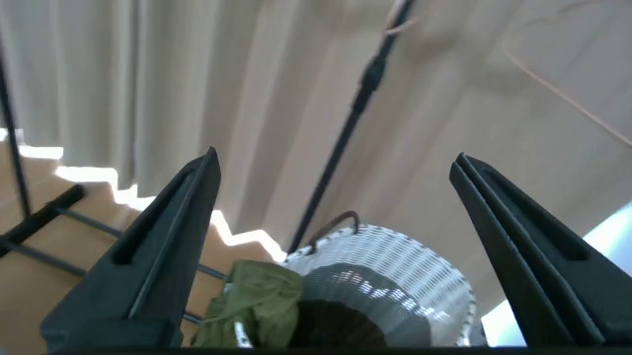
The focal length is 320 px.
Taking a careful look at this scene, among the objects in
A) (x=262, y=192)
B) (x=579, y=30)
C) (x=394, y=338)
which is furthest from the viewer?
(x=262, y=192)

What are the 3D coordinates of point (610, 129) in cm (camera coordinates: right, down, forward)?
(72.8, -12.2, 77.7)

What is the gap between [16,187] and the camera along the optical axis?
0.97 metres

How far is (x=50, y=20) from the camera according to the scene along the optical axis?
842 mm

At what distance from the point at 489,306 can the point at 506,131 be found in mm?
608

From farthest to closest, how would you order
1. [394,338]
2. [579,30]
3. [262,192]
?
[262,192]
[394,338]
[579,30]

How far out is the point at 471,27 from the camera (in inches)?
27.43

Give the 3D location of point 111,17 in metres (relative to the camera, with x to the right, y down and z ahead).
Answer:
(-0.494, -0.396, 0.774)

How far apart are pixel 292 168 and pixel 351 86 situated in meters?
0.31

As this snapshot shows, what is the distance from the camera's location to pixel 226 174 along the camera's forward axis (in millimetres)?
1037

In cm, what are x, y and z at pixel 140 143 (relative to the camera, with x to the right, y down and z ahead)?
(-54.5, -11.3, 100.8)

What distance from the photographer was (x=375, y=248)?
0.83 m

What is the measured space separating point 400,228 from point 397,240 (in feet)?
0.91

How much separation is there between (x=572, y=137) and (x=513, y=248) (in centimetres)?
91.0

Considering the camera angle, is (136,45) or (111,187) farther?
(111,187)

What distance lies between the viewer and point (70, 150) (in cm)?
105.8

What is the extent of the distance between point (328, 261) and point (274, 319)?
0.28 metres

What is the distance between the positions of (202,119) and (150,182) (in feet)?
1.11

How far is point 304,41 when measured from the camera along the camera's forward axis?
76.0 centimetres

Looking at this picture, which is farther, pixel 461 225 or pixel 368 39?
pixel 461 225

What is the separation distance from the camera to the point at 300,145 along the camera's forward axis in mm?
923

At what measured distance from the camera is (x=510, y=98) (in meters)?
0.78
